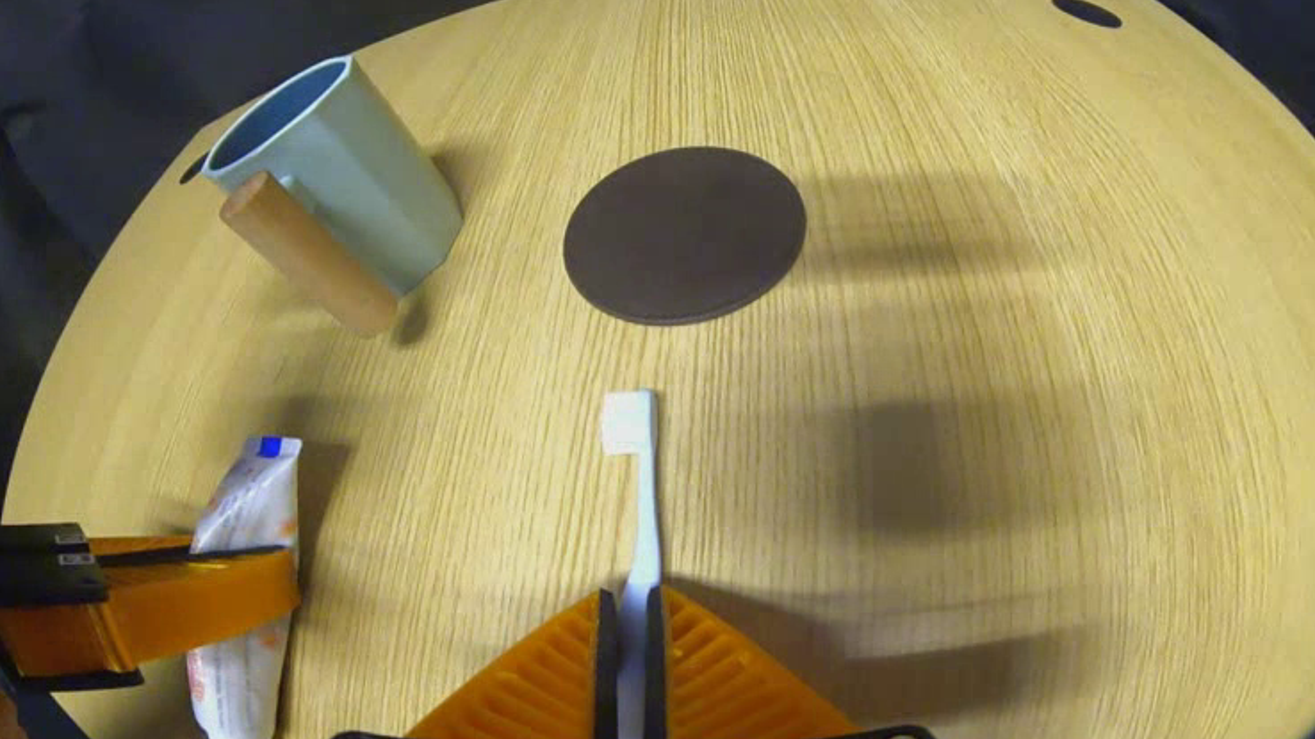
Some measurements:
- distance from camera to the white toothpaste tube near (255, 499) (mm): 151
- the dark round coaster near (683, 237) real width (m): 0.087
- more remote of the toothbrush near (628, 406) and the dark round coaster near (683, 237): dark round coaster
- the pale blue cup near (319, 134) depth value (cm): 15.1
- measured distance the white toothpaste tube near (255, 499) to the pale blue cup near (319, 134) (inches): 5.3
